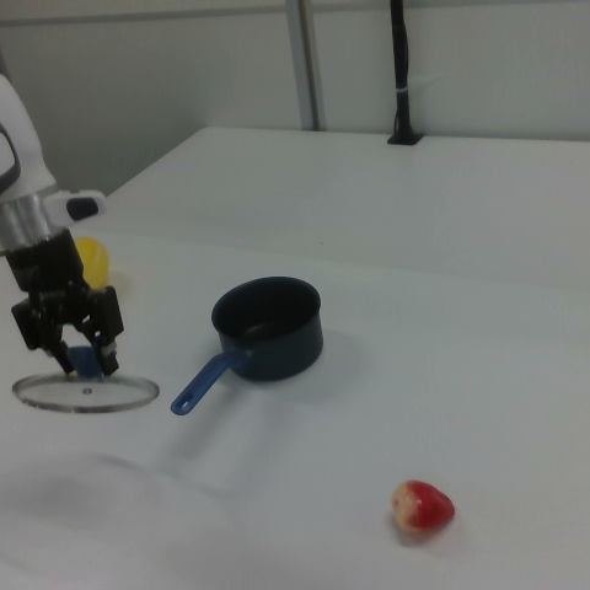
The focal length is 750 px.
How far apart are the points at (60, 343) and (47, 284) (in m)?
0.105
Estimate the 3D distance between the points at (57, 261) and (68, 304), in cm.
5.5
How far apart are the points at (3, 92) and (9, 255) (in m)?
0.178
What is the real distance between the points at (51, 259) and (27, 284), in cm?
4.0
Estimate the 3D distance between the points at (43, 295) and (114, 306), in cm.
8.6
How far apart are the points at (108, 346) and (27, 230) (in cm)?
16.3
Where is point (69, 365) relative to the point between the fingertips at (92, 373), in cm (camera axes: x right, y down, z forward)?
-3.0, -0.8, 0.7
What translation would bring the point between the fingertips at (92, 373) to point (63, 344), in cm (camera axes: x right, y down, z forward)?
-3.7, -3.4, 0.3
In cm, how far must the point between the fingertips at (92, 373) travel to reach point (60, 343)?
5.3
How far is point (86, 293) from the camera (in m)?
0.844
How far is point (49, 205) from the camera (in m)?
0.806
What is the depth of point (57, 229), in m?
0.817
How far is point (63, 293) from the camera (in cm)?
84.9
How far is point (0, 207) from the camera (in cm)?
78.8
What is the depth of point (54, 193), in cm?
82.1
